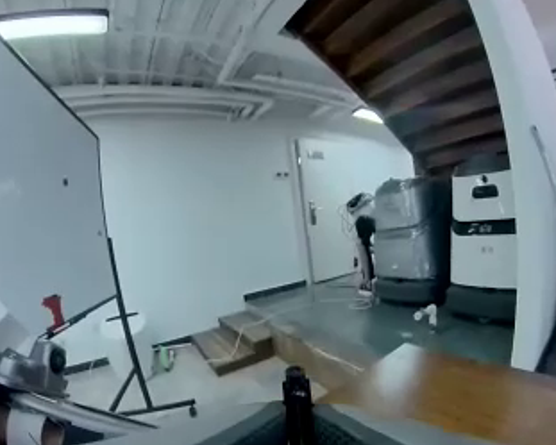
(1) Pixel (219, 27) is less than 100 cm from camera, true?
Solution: no
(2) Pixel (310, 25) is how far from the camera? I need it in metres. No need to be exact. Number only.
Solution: 1.97
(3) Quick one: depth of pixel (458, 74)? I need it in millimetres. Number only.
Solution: 1811
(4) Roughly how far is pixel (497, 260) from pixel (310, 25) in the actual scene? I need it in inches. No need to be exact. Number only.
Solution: 85
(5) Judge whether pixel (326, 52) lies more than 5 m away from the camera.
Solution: no
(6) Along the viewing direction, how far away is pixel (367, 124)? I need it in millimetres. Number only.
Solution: 4140
